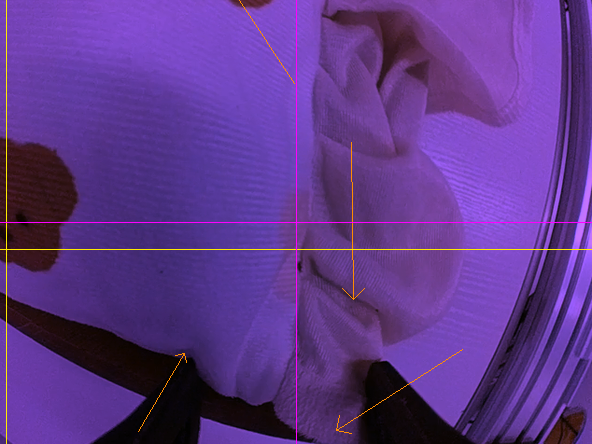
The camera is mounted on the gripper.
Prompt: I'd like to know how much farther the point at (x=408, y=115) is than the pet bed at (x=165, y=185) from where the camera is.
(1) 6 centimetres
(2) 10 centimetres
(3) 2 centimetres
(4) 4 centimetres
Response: (4) 4 centimetres

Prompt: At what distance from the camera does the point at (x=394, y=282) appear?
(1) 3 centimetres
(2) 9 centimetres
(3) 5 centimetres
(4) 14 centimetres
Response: (2) 9 centimetres

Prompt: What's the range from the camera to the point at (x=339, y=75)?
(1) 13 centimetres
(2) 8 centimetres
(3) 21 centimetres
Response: (2) 8 centimetres

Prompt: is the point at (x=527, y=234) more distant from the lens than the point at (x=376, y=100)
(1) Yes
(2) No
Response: (1) Yes

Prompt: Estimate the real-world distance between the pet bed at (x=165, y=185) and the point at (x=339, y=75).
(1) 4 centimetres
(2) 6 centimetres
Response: (2) 6 centimetres

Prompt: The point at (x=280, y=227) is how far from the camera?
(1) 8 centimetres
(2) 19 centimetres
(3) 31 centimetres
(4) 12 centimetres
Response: (1) 8 centimetres

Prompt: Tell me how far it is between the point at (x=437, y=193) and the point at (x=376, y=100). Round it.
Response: 3 centimetres.

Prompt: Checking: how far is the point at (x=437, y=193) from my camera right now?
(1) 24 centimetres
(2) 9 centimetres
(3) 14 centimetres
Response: (2) 9 centimetres

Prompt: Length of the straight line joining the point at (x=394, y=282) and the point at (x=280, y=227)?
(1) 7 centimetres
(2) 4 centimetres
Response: (2) 4 centimetres

